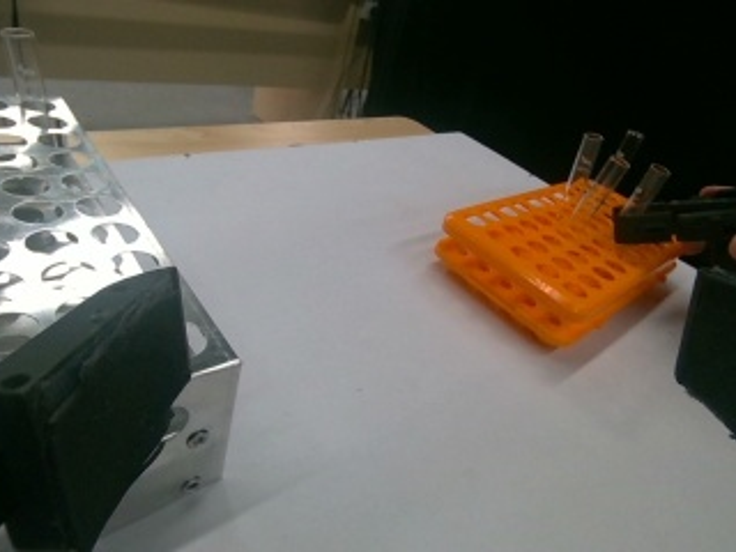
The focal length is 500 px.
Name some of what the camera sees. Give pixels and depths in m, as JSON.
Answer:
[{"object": "perforated steel rack", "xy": [19, 242], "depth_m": 0.198}]

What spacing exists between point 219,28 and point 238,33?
0.210ft

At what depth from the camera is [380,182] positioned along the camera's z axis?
503mm

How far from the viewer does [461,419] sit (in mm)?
278

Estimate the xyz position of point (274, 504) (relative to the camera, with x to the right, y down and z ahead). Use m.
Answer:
(-0.040, 0.098, 0.214)

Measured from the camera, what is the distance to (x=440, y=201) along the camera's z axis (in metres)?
0.50

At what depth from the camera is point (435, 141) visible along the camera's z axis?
639 millimetres

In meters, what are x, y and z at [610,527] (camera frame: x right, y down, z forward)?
(0.121, 0.126, 0.245)

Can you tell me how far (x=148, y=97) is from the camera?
2.27m

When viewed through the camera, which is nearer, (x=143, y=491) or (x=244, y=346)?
(x=143, y=491)

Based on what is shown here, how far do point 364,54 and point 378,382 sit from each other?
5.939 feet

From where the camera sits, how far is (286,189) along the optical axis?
1.453 feet

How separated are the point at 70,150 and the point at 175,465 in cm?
17.7

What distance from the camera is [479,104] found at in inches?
55.38

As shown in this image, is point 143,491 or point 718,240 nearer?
point 143,491

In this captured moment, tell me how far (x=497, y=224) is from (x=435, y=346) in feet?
0.38

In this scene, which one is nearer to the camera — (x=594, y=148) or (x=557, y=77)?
(x=594, y=148)

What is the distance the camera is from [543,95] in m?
1.23
